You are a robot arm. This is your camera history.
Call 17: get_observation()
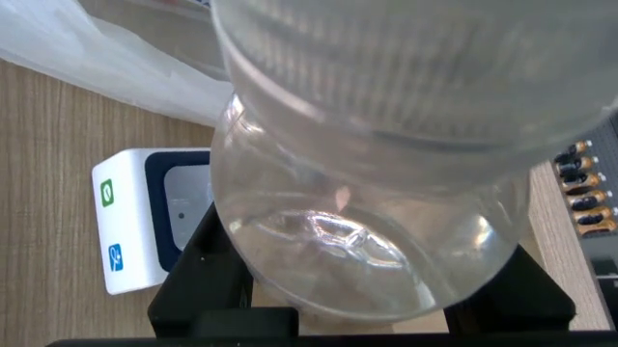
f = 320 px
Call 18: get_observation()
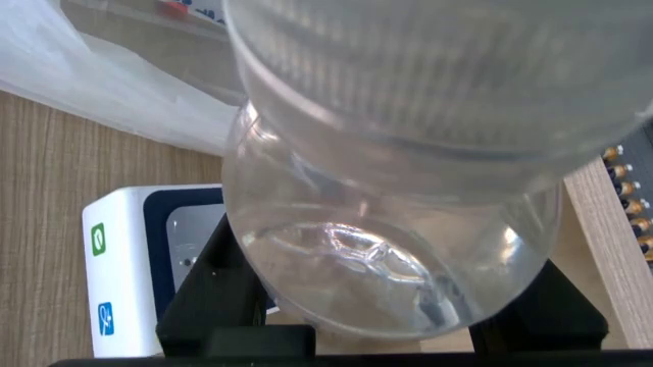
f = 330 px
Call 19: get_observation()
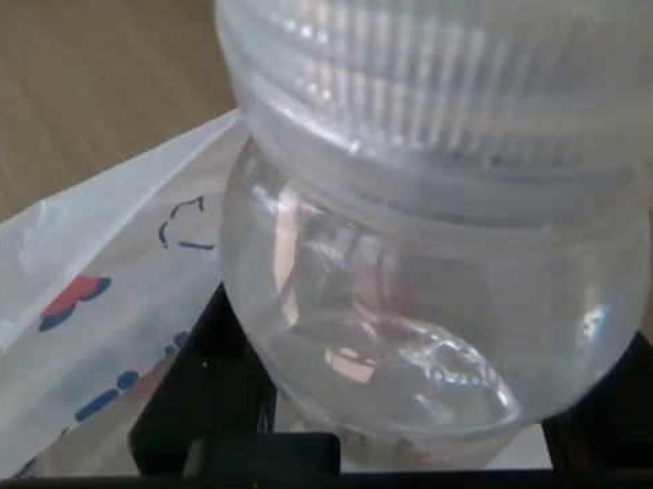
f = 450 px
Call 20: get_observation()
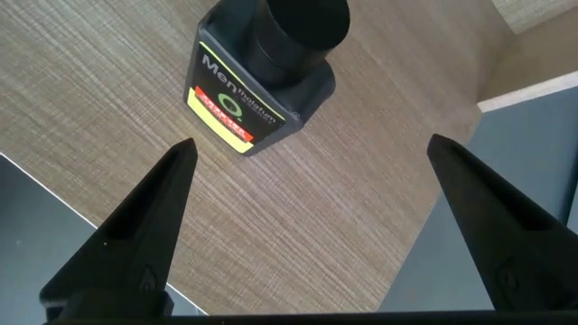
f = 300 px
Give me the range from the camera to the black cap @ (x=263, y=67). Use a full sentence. The z-distance from the camera to the black cap @ (x=263, y=67) is 119 mm.
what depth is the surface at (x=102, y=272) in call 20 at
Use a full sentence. The picture puts the surface at (x=102, y=272) in call 20 at a depth of 66 mm.
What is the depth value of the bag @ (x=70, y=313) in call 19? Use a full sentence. The camera's distance to the bag @ (x=70, y=313) in call 19 comes out to 181 mm.
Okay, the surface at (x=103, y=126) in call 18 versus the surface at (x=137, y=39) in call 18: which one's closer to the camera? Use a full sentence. When the surface at (x=103, y=126) in call 18 and the surface at (x=137, y=39) in call 18 are compared by distance to the camera, the closer is the surface at (x=103, y=126) in call 18.
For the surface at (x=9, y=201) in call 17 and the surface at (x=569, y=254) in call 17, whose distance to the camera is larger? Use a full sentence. In terms of distance to the camera, between the surface at (x=9, y=201) in call 17 and the surface at (x=569, y=254) in call 17 the larger belongs to the surface at (x=569, y=254) in call 17.
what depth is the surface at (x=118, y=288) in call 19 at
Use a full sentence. The camera is separated from the surface at (x=118, y=288) in call 19 by 187 mm.
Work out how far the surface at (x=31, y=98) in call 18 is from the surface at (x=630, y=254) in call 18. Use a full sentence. The vector from the surface at (x=31, y=98) in call 18 to the surface at (x=630, y=254) in call 18 has a length of 385 mm.
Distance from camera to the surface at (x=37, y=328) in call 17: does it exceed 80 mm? Yes
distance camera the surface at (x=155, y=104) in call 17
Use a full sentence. The camera is separated from the surface at (x=155, y=104) in call 17 by 263 mm.
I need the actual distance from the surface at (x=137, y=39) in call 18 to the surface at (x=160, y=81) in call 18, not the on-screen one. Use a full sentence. The straight-line distance between the surface at (x=137, y=39) in call 18 and the surface at (x=160, y=81) in call 18 is 111 mm.
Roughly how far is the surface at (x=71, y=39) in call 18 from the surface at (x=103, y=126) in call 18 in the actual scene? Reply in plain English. Straight-line distance, the surface at (x=71, y=39) in call 18 to the surface at (x=103, y=126) in call 18: 68 mm.
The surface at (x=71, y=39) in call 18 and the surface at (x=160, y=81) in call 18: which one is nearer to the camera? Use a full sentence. Of the surface at (x=71, y=39) in call 18 and the surface at (x=160, y=81) in call 18, the shallower in depth is the surface at (x=71, y=39) in call 18.
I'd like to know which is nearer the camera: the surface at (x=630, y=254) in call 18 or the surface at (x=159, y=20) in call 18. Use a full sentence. In the comparison between the surface at (x=630, y=254) in call 18 and the surface at (x=159, y=20) in call 18, the closer to the camera is the surface at (x=630, y=254) in call 18.
